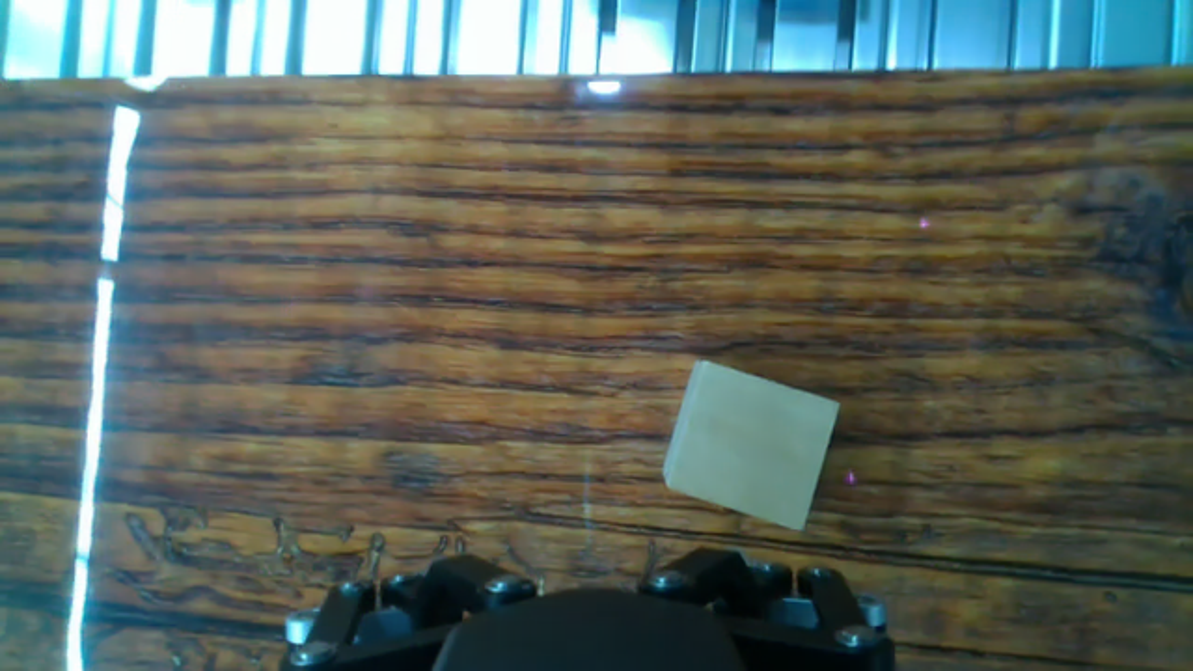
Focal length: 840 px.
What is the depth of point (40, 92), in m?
0.44
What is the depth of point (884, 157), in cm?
42.3
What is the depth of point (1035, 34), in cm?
42.3
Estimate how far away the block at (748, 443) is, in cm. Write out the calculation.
Actual span ≈ 6.4 cm
Endpoints: (678, 421), (820, 467)
Span in pixels = √((820 − 678)² + (467 − 421)²) = 149 px
Distance = focal length × actual span ÷ span in pixels = 840 × 6.4 ÷ 149 = 36.1 cm
